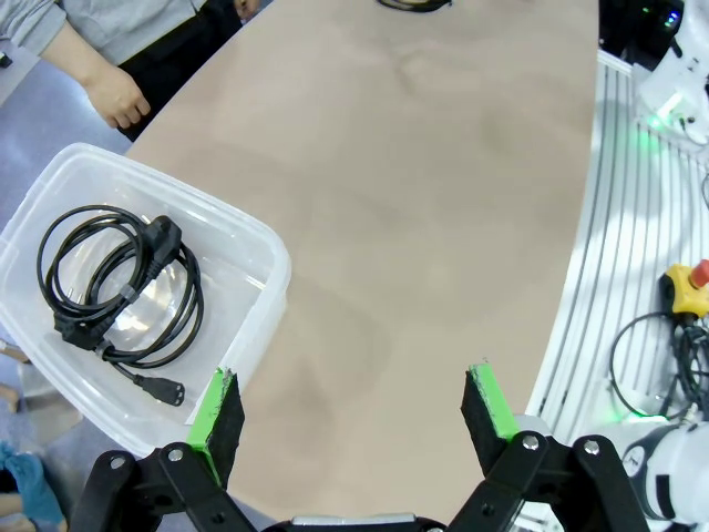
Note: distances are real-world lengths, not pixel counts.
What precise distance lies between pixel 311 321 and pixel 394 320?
8.3cm

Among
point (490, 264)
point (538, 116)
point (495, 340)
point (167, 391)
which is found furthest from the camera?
point (538, 116)

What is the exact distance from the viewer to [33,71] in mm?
1996

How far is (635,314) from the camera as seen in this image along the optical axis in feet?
1.766

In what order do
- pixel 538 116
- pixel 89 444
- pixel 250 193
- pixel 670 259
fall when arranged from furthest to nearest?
pixel 89 444, pixel 670 259, pixel 538 116, pixel 250 193

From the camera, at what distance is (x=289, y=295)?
413mm

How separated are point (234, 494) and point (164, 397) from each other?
11.6 centimetres

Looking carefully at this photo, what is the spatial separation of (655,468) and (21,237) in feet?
2.471

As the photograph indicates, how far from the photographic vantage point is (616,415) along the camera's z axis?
470 mm

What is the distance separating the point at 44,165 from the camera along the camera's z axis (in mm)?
1637

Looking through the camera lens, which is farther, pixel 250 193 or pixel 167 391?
pixel 250 193

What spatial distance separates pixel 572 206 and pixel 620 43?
1852 millimetres

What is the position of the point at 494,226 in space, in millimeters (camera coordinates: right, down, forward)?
(159, -53, 434)

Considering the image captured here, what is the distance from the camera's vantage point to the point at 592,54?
0.562 metres

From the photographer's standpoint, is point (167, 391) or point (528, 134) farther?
point (528, 134)

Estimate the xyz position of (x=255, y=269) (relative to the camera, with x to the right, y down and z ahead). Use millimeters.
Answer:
(-98, -4, 391)

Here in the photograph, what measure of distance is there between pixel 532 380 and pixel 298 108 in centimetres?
44.1

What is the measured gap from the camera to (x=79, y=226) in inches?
15.86

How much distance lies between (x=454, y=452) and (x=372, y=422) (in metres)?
0.085

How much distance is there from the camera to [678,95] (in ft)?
1.977

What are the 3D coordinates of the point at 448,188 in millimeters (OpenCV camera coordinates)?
(110, -99, 454)

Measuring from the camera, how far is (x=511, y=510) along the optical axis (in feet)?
0.233

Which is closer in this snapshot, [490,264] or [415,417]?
[415,417]
